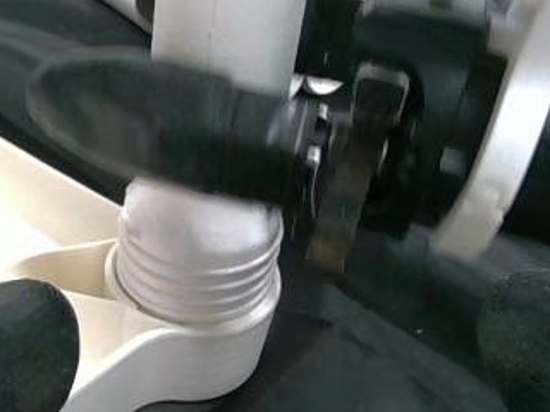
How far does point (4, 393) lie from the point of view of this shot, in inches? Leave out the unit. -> 2.8
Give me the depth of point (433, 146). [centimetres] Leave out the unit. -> 15.2
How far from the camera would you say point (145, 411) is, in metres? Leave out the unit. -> 0.224
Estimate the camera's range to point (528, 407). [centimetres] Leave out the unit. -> 8.8
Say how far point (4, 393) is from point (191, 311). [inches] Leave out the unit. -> 5.4
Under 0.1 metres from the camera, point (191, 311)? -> No.
